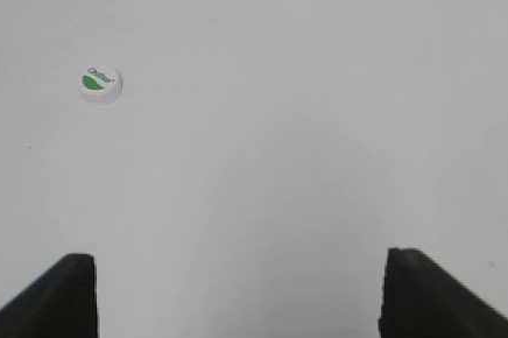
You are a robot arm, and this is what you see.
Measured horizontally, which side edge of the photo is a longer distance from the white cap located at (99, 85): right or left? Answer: right
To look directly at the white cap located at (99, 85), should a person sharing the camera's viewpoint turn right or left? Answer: left
